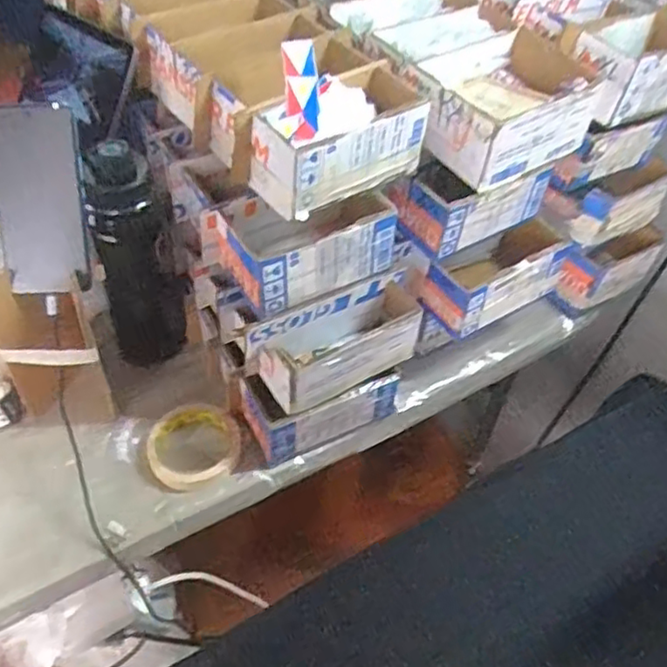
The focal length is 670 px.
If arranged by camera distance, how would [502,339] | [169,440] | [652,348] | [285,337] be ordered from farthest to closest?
1. [652,348]
2. [502,339]
3. [169,440]
4. [285,337]

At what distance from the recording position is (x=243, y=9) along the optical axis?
776mm

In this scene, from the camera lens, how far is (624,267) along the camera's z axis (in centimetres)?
86.6

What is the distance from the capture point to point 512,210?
0.729m

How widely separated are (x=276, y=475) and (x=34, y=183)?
0.393 meters

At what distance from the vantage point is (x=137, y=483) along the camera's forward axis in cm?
68.6

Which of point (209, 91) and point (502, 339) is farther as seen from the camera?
point (502, 339)

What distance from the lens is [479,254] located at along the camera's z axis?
0.837 meters

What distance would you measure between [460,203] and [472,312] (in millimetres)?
120

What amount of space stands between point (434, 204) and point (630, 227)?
1.139 ft

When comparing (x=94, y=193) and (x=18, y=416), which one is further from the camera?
(x=18, y=416)

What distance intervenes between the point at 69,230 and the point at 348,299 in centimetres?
30.9

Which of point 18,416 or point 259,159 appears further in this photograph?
point 18,416

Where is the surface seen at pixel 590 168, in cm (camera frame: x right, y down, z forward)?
(29.5, -18.9, 77.4)

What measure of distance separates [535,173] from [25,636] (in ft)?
2.954

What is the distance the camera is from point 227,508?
0.709 m

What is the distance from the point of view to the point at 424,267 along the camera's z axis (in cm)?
75.5

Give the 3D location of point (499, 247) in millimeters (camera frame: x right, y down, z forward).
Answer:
(208, -107, 843)

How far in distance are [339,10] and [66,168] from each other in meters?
0.338

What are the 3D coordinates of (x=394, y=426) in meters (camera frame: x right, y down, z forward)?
(0.071, 0.109, 0.788)

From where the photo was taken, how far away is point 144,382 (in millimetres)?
809

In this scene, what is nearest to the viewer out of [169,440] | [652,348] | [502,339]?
[169,440]

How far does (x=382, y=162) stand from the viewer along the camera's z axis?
0.630m
